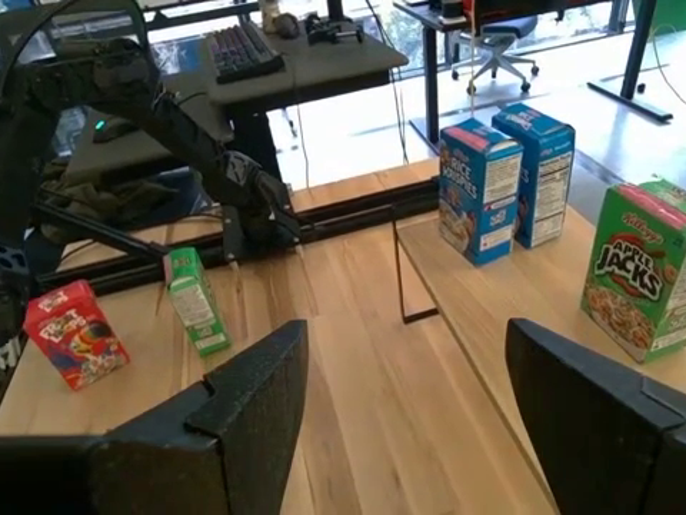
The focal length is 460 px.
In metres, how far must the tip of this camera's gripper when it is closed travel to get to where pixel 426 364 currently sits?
0.47

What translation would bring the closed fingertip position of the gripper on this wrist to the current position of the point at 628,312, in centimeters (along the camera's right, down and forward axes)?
(19.9, 2.3, 22.8)

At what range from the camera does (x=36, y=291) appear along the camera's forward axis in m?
0.74

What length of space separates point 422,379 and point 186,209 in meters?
1.09

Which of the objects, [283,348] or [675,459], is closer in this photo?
[675,459]

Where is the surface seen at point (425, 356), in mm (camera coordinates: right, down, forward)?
(102, 122, 565)

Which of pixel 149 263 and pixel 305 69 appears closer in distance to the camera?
pixel 149 263

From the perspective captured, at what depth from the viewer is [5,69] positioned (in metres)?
0.40

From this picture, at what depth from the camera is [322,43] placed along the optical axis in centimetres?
128.1

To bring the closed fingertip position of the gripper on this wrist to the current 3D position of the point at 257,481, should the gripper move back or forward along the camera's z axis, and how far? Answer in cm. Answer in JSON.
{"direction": "back", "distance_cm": 3.4}

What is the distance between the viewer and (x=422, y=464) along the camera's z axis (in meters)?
0.46

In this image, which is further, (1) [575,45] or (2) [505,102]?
(1) [575,45]

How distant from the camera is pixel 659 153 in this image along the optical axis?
2.45 metres

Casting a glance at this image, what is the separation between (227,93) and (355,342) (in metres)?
0.69

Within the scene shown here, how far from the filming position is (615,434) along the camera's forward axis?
2.50 inches

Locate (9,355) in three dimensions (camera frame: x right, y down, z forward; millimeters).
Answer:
(-469, 138, 672)

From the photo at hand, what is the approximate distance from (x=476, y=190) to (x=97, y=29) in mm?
1608

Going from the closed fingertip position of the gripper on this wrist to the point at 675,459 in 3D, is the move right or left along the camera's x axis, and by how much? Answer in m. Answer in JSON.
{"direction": "right", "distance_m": 0.023}

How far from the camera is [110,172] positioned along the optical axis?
1033mm

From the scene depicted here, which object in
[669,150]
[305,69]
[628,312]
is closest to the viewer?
[628,312]

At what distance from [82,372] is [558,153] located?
607 millimetres

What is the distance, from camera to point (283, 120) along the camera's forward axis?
3.37 m

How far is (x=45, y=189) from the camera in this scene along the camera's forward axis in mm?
1491

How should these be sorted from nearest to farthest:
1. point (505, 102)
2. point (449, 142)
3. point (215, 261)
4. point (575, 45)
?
1. point (449, 142)
2. point (215, 261)
3. point (505, 102)
4. point (575, 45)

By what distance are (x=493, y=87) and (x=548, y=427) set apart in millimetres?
3833

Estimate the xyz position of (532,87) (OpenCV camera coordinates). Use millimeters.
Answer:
(1442, -1287, 3420)

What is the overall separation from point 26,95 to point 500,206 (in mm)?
418
